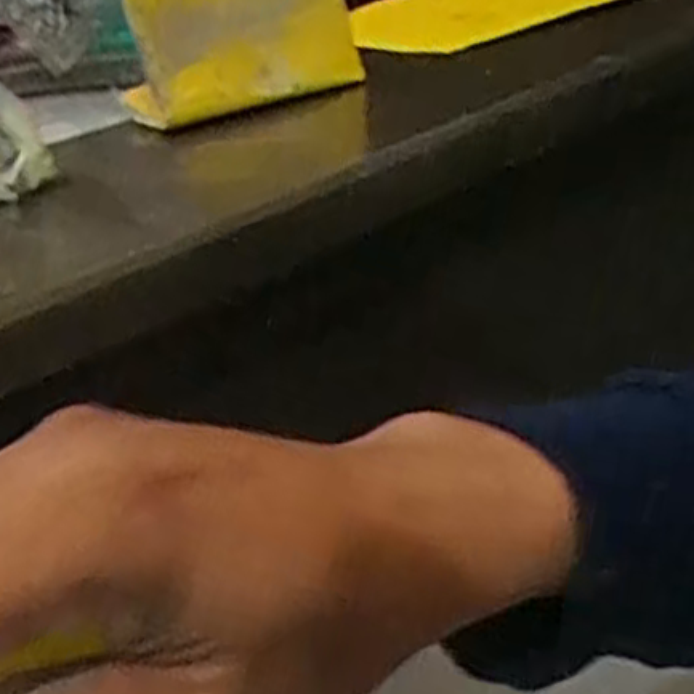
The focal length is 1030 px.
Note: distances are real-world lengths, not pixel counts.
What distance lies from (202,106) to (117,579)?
25.6 centimetres

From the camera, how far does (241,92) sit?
399 millimetres

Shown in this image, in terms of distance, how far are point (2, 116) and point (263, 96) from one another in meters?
0.112

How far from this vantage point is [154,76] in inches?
15.33

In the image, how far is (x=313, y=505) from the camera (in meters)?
0.206

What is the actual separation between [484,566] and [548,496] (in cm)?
2.6

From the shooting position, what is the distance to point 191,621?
18.5 centimetres

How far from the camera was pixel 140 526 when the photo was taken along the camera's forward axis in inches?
7.03

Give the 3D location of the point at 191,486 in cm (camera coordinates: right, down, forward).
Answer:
(-2.9, 2.6, 18.9)

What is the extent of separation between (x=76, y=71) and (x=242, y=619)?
60.7cm

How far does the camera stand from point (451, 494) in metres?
0.229

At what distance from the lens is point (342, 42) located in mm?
411

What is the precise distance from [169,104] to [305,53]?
5.8 centimetres

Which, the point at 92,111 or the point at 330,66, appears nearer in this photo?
the point at 330,66

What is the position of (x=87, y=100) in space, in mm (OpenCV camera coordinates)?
(-187, -178, 731)

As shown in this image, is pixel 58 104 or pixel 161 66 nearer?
pixel 161 66

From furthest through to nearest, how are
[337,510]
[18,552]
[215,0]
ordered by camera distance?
1. [215,0]
2. [337,510]
3. [18,552]

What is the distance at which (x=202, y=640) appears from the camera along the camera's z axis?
0.187 m

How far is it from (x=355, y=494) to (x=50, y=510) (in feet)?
0.219

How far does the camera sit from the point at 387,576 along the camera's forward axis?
0.214 metres

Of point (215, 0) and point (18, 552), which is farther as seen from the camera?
point (215, 0)

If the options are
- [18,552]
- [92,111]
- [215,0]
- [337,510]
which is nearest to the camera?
[18,552]

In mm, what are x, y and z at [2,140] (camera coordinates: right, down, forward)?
(-114, -69, 334)
